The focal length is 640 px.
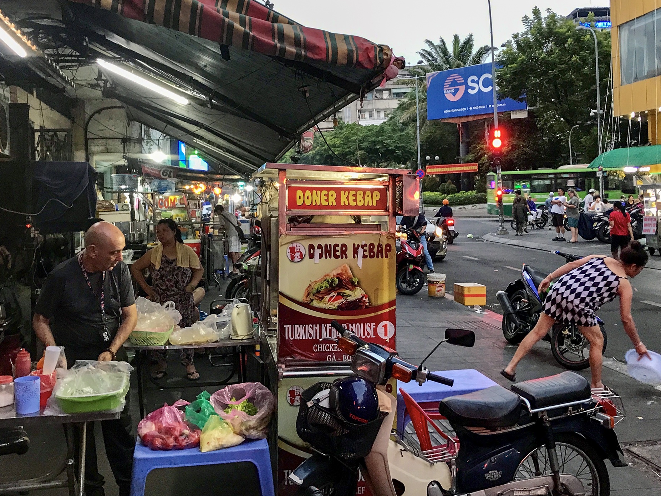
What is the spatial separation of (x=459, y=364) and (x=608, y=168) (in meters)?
26.1

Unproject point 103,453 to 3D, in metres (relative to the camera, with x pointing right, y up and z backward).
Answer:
(-1.87, -1.69, -5.24)

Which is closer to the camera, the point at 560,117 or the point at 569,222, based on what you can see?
the point at 569,222

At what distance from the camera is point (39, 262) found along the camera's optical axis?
27.8 ft

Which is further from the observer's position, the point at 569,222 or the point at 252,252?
the point at 569,222

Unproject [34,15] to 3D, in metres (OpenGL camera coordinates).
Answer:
(-2.98, 2.34, -6.37)

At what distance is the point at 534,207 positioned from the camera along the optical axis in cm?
3294

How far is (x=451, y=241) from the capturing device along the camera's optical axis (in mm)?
24321

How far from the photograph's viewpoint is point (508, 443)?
3664 millimetres

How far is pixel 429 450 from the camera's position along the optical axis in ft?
12.2

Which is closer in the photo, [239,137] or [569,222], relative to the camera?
[239,137]

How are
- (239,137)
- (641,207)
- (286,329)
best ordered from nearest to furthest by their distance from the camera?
(286,329), (239,137), (641,207)

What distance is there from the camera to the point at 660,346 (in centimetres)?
879

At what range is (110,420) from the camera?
4.13m

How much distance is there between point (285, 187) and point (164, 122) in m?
10.4

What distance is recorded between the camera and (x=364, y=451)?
318cm

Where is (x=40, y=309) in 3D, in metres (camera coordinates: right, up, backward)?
(-1.96, -0.41, -4.29)

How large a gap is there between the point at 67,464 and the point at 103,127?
11423 mm

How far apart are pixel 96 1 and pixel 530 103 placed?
42249mm

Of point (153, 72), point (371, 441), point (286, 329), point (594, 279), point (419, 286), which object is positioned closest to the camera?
point (371, 441)

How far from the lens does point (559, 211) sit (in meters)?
24.6

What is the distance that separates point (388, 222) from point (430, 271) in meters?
12.2

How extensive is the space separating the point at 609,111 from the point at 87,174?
37.2m
